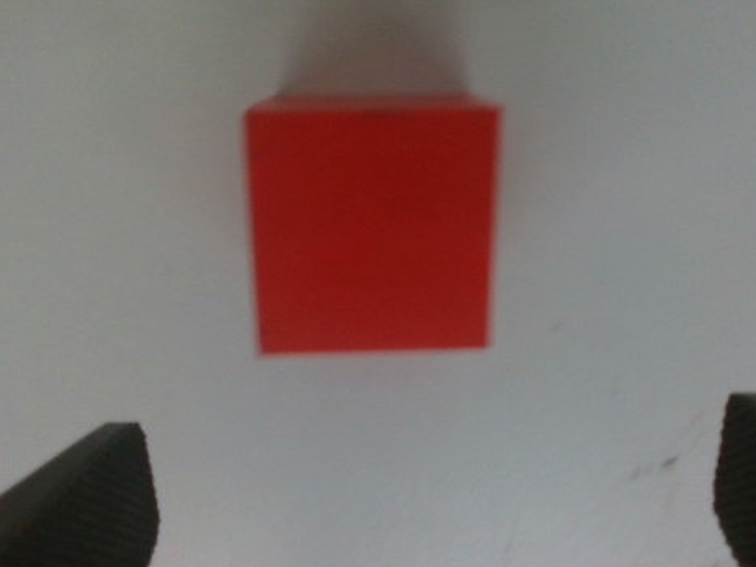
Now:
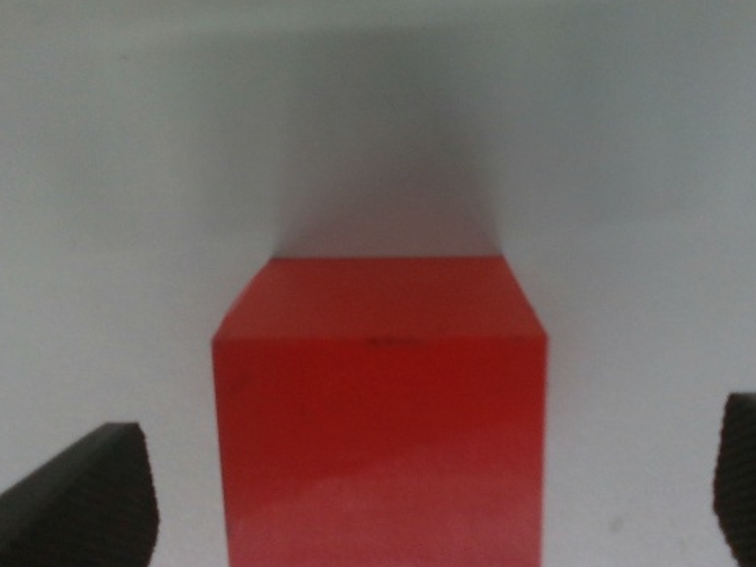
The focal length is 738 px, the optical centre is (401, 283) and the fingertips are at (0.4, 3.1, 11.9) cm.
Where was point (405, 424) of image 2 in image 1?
[389, 185]
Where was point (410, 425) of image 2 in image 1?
[393, 185]
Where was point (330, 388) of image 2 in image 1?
[333, 153]
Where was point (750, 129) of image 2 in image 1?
out of view
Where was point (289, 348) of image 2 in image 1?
[302, 120]
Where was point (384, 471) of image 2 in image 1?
[372, 231]
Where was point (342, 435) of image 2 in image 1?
[340, 192]
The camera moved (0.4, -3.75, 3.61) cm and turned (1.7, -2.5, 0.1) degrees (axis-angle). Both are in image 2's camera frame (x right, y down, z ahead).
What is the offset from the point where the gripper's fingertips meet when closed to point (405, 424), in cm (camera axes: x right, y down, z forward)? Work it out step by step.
In image 1: (389, 185)
Lens distortion: small
Without the rotation = (389, 185) rotated by (-1.7, 2.5, -0.1) degrees = (421, 207)
Parallax in y = 207 - 424 = -217 px
Pixels from centre = 207 - 283 = -76 px
Depth = (focal length * move down - pixels from centre * move ahead) / parallax = (738 * (-3.75) - (-76) * 3.61) / (-217) = (-2767.5 - (-274.36)) / (-217) = -2493.14 / (-217) = 11.5 cm
Right of the camera = (x - centre x) * depth / focal length = (405 - 401) * 11.5 / 738 = 0.1 cm
Down from the camera = (y - centre y) * depth / focal length = (424 - 283) * 11.5 / 738 = 2.2 cm
Offset = (right, down, depth) - fingertips = (0.1, 2.2, 11.5) - (0.4, 3.1, 11.9) = (-0.3, -0.9, -0.4) cm
If I closed now, would that point be between the fingertips? maybe
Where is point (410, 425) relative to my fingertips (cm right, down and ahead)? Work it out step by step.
In image 1: (393, 185)
Lens distortion: small
Without the rotation = (393, 185) rotated by (-1.7, 2.5, -0.1) degrees = (425, 207)
Parallax in y = 207 - 425 = -218 px
Pixels from centre = 207 - 283 = -76 px
Depth = (focal length * move down - pixels from centre * move ahead) / parallax = (738 * (-3.75) - (-76) * 3.61) / (-218) = (-2767.5 - (-274.36)) / (-218) = -2493.14 / (-218) = 11.4 cm
Right of the camera = (x - centre x) * depth / focal length = (410 - 401) * 11.4 / 738 = 0.1 cm
Down from the camera = (y - centre y) * depth / focal length = (425 - 283) * 11.4 / 738 = 2.2 cm
Offset = (right, down, depth) - fingertips = (0.1, 2.2, 11.4) - (0.4, 3.1, 11.9) = (-0.3, -0.9, -0.5) cm
If I closed now, would that point be between the fingertips? maybe
